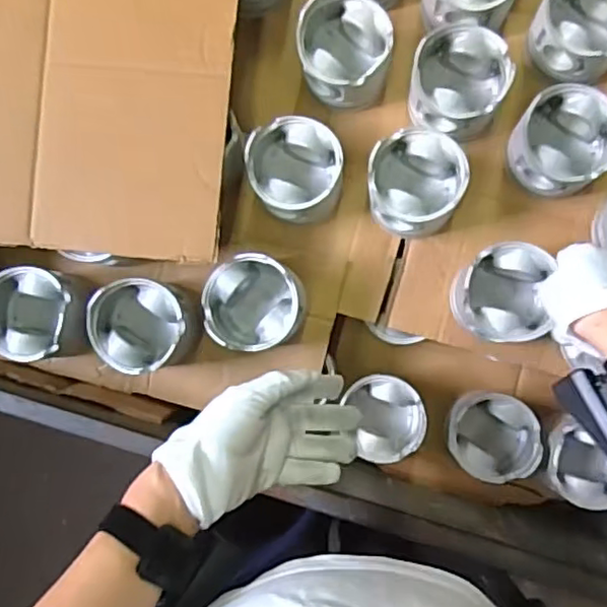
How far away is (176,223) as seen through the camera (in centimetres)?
60.8

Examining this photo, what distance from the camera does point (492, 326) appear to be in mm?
592

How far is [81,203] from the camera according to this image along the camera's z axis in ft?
2.008

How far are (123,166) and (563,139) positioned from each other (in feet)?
1.431

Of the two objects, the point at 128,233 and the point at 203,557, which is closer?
the point at 203,557

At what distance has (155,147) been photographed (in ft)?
1.980

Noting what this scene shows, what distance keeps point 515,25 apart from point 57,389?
616mm

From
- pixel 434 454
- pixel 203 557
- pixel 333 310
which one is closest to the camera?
pixel 203 557

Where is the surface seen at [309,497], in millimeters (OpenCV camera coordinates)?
(5, 176, 575)

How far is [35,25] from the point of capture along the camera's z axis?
64.4 cm

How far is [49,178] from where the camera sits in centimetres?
61.1

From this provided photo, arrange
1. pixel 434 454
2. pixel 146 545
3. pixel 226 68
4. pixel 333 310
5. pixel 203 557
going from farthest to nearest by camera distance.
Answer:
pixel 434 454 → pixel 333 310 → pixel 226 68 → pixel 203 557 → pixel 146 545

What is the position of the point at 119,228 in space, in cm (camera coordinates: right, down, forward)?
(-17.8, -7.2, 61.3)

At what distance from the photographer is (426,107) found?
61.3 centimetres

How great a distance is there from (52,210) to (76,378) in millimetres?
192

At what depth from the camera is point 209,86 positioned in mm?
590

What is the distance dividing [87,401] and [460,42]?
51.4 cm

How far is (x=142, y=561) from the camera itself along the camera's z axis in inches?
15.99

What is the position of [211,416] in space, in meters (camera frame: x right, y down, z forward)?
(-0.067, 0.082, 0.461)

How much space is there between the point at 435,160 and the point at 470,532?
1.137 ft

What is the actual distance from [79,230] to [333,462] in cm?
32.6

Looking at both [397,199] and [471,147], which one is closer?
[397,199]

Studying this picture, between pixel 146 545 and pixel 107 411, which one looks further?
pixel 107 411
